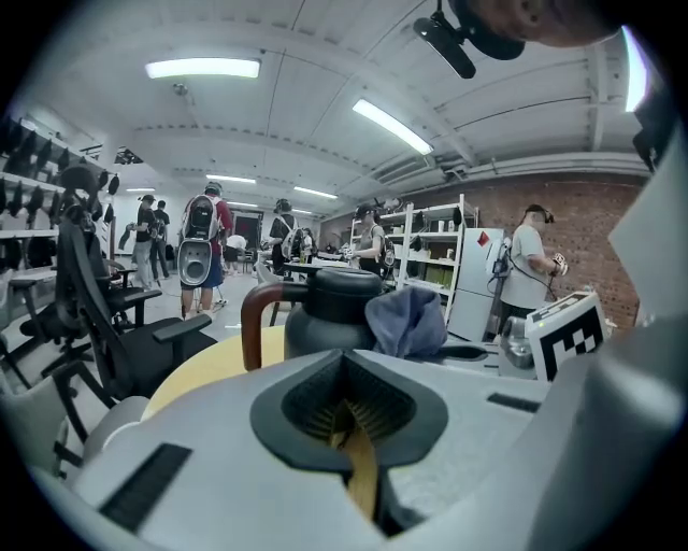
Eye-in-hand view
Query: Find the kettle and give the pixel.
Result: x=323, y=318
